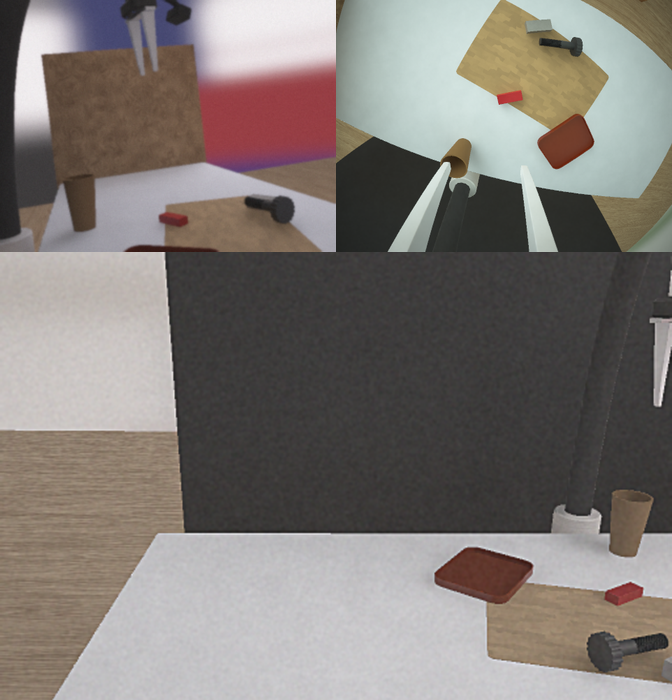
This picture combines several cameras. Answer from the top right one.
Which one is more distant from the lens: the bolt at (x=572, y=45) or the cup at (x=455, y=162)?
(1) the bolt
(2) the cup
(2) the cup
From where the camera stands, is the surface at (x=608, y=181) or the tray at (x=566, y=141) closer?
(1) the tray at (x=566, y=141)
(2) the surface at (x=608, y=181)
(1) the tray at (x=566, y=141)
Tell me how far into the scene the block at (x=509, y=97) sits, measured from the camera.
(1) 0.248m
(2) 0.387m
(2) 0.387m
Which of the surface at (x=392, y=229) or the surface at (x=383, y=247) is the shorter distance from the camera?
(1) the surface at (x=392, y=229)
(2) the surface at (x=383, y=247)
(2) the surface at (x=383, y=247)
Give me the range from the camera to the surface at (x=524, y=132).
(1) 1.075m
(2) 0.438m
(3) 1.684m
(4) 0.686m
(2) 0.438m
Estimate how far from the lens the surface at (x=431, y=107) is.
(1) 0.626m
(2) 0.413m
(2) 0.413m
